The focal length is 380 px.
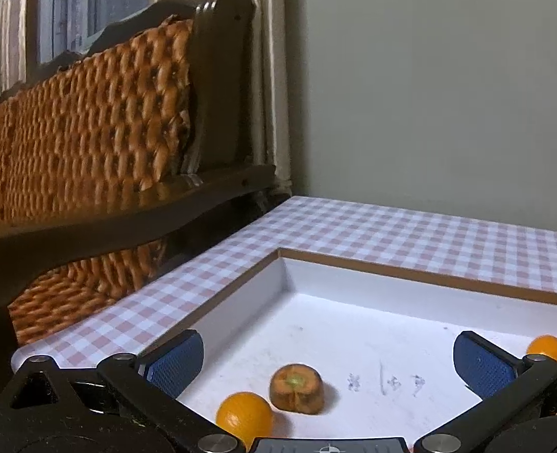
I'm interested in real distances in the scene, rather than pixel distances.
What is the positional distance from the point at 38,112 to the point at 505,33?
3.810 feet

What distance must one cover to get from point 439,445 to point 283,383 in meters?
0.174

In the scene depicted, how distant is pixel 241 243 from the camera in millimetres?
500

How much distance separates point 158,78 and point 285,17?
0.261 metres

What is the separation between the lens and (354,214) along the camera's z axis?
22.84 inches

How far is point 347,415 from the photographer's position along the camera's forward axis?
0.705 feet

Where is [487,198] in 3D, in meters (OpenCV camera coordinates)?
(0.330, -0.047, 0.541)

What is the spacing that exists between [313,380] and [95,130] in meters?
0.707

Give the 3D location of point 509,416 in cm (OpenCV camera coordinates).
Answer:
(4.6, 3.9, 6.0)

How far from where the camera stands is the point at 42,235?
1.061ft

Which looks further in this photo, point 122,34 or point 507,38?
point 122,34

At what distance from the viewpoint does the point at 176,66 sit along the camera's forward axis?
1.926 feet

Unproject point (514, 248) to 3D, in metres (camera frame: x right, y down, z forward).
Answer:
(0.301, 0.027, 0.422)

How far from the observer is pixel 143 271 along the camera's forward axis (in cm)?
63.2

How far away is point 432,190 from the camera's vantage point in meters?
0.592

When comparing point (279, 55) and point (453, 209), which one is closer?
point (453, 209)

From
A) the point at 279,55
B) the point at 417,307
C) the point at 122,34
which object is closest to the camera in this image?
the point at 417,307

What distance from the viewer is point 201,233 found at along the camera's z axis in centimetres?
59.0

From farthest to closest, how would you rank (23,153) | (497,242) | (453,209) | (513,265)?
(23,153), (453,209), (497,242), (513,265)

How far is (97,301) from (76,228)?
0.380 m

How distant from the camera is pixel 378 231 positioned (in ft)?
1.676

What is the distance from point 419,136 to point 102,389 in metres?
0.596

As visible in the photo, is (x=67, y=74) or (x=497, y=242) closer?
(x=497, y=242)
